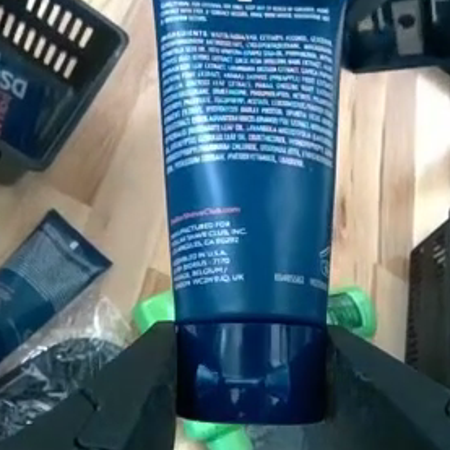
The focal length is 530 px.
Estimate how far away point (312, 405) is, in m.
0.094
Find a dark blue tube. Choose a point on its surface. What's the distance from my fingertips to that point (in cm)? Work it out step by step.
Where the fingertips would meet: at (248, 358), depth ~ 11.0 cm
Dark blue tube: at (249, 23), depth ~ 9.7 cm
Forward = object depth - fingertip depth = 9.7 - 11.0 = -1.3 cm
Right of the fingertips ~ -0.1 cm
Down from the fingertips ~ -6.4 cm
Straight-line distance = sqrt(forward**2 + right**2 + down**2) = sqrt((-1.3)**2 + (-0.1)**2 + (-6.4)**2) = 6.5 cm
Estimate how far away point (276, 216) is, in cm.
9.5
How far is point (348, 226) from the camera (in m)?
0.421
